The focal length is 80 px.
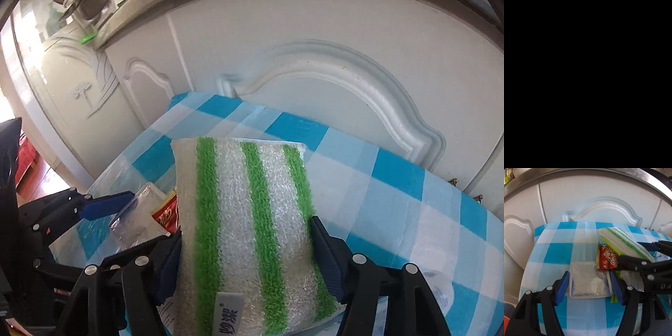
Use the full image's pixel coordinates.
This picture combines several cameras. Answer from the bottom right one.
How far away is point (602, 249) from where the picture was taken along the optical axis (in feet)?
0.44

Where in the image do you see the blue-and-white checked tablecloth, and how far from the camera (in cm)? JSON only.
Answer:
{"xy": [560, 250], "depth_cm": 16.0}

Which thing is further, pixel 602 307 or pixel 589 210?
pixel 589 210

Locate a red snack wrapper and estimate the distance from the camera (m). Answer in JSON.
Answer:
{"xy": [607, 258], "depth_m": 0.125}

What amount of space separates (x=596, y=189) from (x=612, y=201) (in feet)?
0.20

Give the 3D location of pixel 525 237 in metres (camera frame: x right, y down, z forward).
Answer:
(-0.274, -0.064, 0.262)

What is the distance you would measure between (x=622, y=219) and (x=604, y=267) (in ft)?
0.65

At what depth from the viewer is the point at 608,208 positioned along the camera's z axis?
0.685 ft

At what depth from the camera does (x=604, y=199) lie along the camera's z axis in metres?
0.19

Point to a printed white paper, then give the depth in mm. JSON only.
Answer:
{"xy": [633, 281], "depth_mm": 101}

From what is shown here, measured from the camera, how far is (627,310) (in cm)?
4.4

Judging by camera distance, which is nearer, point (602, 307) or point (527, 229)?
point (602, 307)

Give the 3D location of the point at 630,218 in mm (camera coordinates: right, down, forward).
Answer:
(150, -118, 231)

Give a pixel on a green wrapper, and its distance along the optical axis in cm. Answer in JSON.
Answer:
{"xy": [613, 298], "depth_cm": 10.1}

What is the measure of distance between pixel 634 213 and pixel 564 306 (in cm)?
31.4

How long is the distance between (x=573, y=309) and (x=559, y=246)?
0.13m

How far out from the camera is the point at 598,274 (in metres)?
0.12

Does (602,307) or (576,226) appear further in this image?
(576,226)

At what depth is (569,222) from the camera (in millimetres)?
232

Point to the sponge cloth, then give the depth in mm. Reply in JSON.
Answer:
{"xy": [622, 244], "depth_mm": 114}

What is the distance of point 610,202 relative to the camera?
0.625 ft

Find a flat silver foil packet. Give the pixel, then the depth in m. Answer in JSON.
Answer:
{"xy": [589, 280], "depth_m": 0.116}

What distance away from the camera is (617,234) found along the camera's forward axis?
0.405ft
